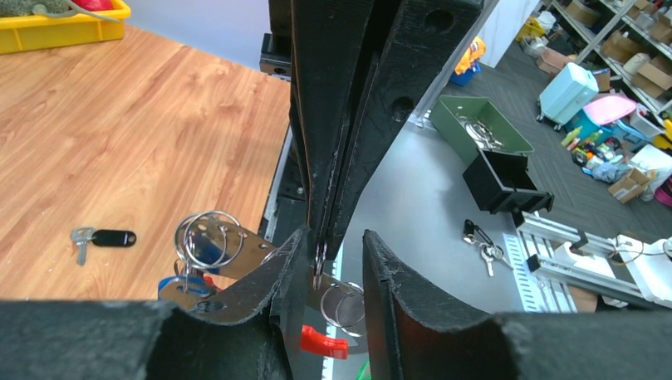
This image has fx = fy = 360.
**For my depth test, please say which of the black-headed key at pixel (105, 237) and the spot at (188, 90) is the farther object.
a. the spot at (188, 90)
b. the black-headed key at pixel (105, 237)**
a. the spot at (188, 90)

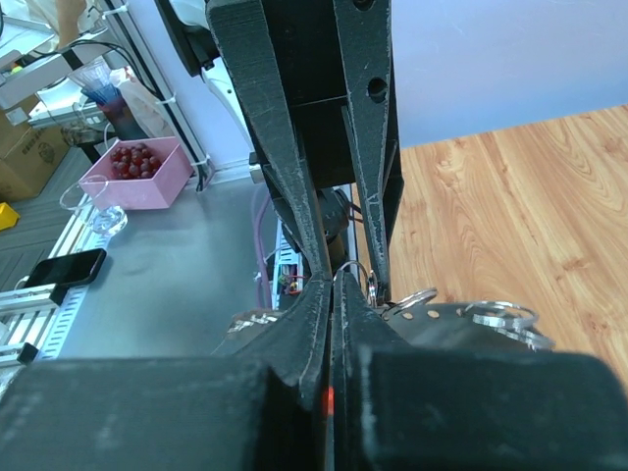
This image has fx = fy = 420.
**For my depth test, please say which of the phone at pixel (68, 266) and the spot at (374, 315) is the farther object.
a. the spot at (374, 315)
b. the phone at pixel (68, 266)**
b. the phone at pixel (68, 266)

